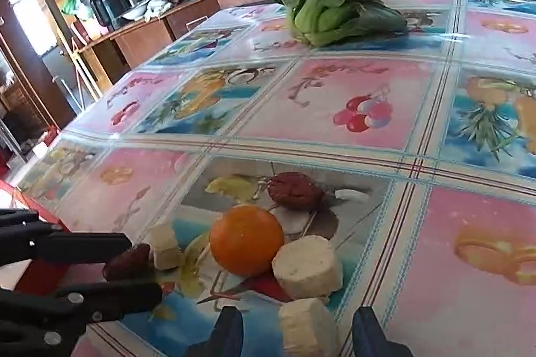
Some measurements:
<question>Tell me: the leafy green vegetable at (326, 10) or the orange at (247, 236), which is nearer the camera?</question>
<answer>orange</answer>
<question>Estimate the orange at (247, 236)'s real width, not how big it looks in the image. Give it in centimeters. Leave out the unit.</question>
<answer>3.1</answer>
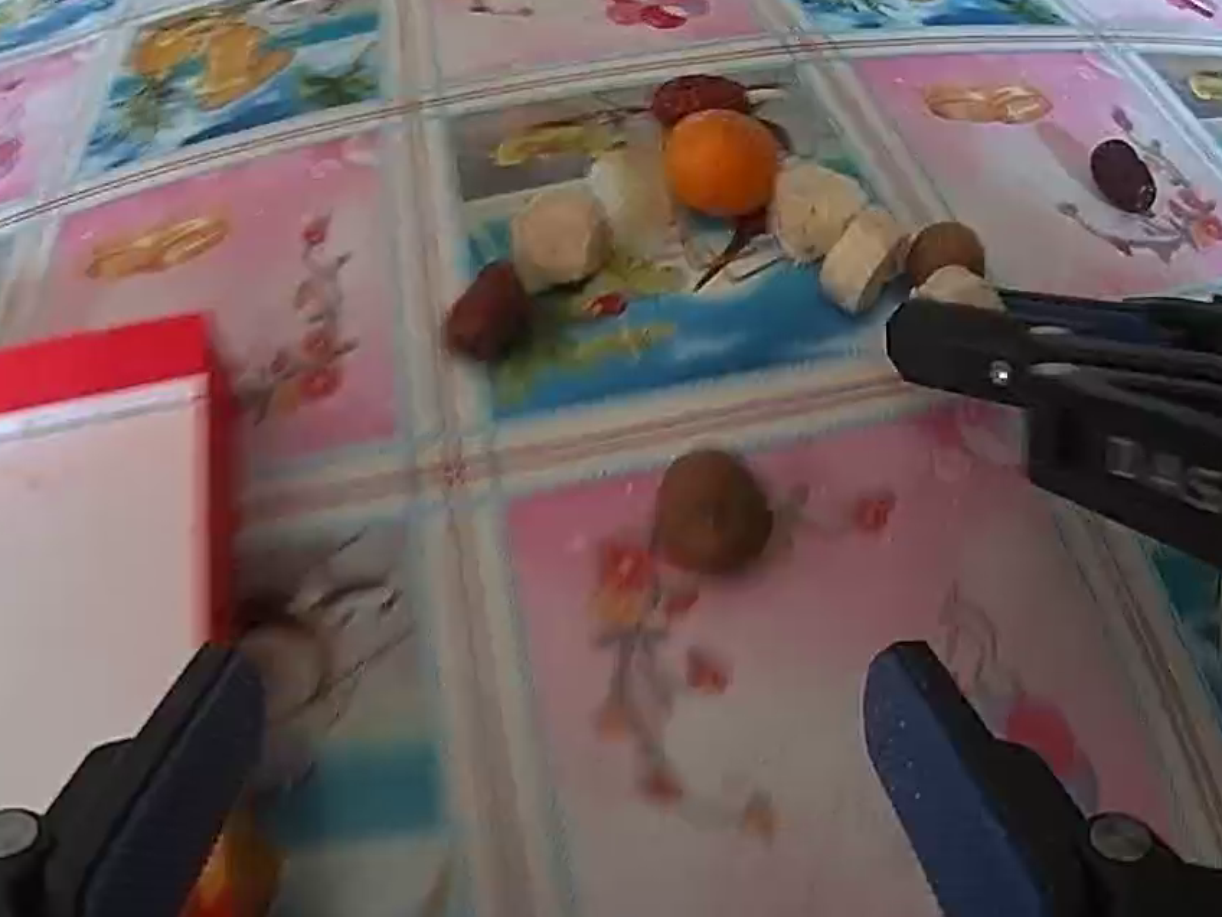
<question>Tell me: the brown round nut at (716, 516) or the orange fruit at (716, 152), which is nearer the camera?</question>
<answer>brown round nut</answer>
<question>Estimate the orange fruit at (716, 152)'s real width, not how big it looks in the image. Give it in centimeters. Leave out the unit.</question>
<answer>3.1</answer>
